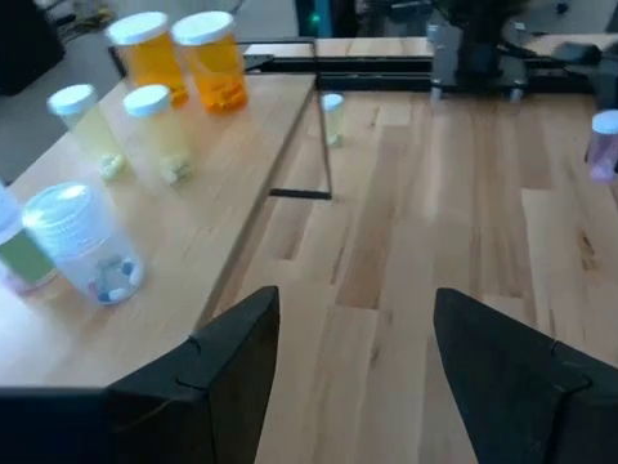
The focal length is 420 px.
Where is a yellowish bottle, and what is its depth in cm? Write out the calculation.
Pixel: (148, 107)
Endpoints: (141, 88), (188, 174)
Span in pixels = √((188 − 141)² + (174 − 88)²) = 98 px
True span ≈ 6.1 cm
Distance from the camera = focal length × true span ÷ span in pixels = 420 × 6.1 ÷ 98 = 26.1 cm
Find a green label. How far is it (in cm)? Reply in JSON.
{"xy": [19, 253], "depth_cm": 21.7}
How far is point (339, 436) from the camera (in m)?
0.304
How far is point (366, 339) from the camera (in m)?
0.352
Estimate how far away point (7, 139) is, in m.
2.297
